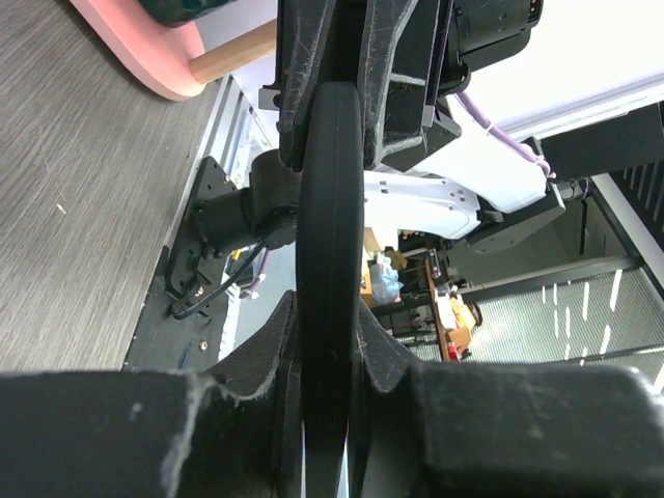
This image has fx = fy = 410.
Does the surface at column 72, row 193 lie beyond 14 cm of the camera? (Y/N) Y
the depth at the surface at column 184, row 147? 47.1 cm
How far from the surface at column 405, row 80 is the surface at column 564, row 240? 530.9 cm
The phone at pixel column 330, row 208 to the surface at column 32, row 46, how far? 36.4 cm
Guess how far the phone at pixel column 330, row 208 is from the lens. 7.7 cm
